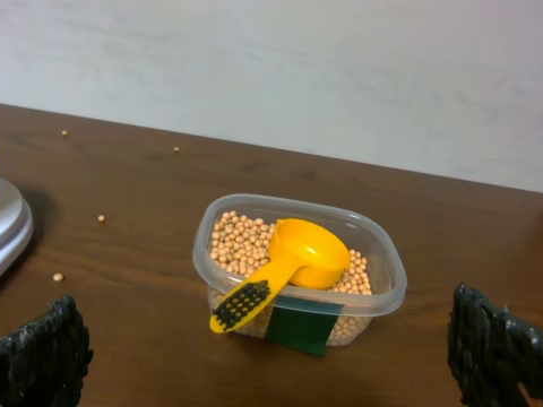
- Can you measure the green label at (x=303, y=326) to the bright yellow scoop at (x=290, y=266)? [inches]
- 2 inches
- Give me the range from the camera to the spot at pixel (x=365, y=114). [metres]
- 0.59 metres
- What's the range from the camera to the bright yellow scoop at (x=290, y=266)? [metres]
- 0.25 metres
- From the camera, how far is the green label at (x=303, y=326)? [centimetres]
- 26 centimetres
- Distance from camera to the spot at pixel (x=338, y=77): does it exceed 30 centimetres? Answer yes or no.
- yes
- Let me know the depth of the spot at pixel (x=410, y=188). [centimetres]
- 59 centimetres
